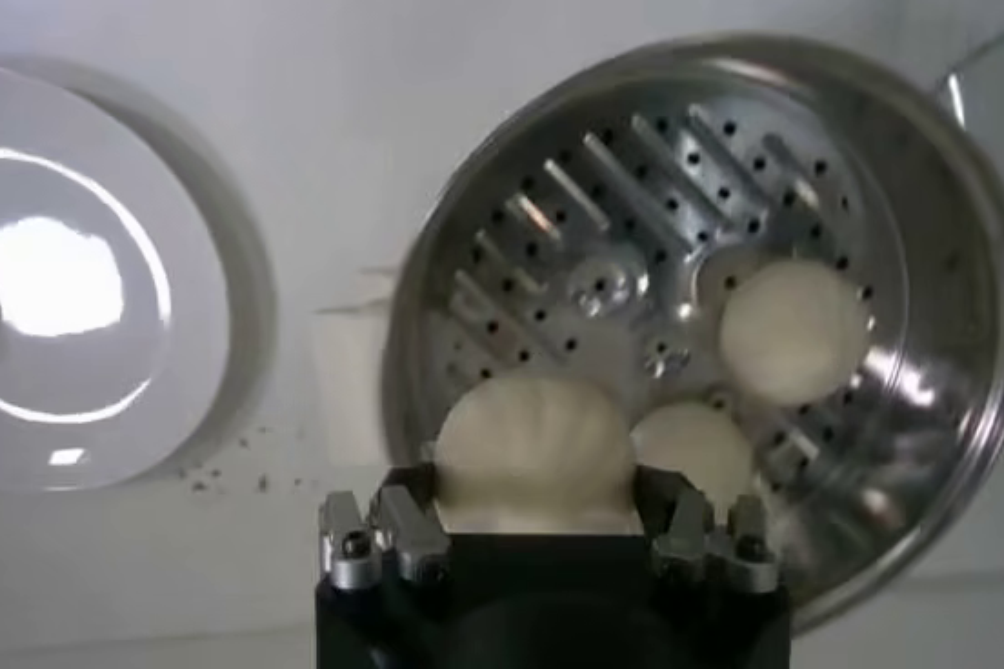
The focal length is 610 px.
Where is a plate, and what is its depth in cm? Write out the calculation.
Location: (71, 289)
Edges: (72, 93), (72, 488)
Size in pixels = 488 - 93 = 395 px
Physical size ≈ 30.9 cm
Distance from the camera = focal length · physical size / size in pixels = 610 · 30.9 / 395 = 47.7 cm
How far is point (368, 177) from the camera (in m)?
0.452
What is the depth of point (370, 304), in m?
0.285
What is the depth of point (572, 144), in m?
0.310
